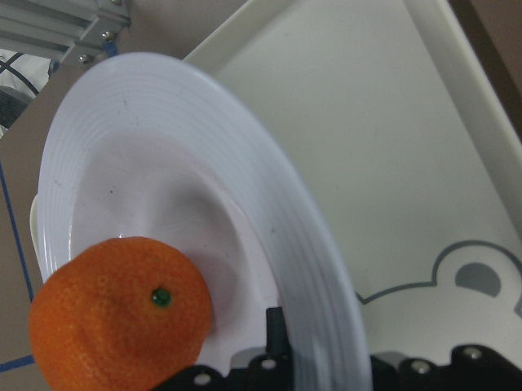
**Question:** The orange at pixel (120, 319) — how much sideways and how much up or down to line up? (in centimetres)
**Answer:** 6.8 cm left; 1.0 cm up

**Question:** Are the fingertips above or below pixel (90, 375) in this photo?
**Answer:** above

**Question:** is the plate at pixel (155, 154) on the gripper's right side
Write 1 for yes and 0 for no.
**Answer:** 0

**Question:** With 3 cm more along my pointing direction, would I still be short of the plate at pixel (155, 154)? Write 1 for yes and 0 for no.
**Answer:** 0

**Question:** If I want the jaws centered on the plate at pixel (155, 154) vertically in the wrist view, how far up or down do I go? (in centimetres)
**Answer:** 7.5 cm up

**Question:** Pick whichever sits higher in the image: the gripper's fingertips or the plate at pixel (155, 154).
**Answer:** the plate at pixel (155, 154)

